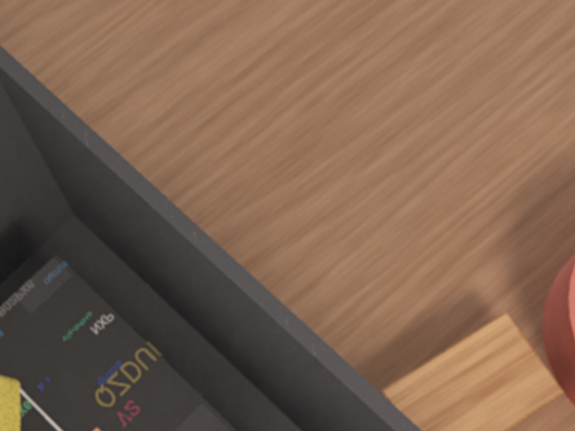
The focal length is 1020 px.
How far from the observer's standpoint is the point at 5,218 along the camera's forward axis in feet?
1.509

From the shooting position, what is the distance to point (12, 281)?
1.653 feet

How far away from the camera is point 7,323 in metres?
0.417

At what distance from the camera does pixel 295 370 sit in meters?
0.369

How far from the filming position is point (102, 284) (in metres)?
0.504
